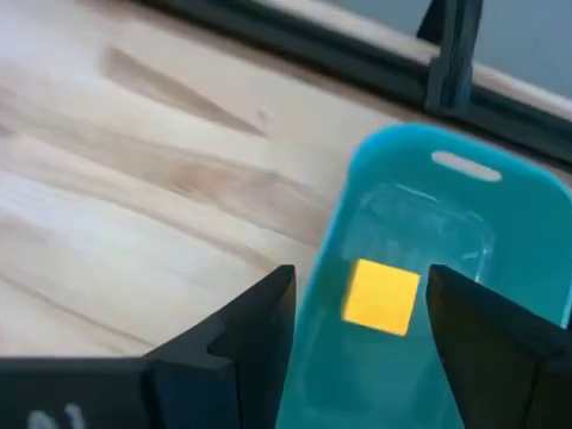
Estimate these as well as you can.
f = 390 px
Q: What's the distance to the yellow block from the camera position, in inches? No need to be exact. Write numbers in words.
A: seven inches
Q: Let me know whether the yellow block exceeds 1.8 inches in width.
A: no
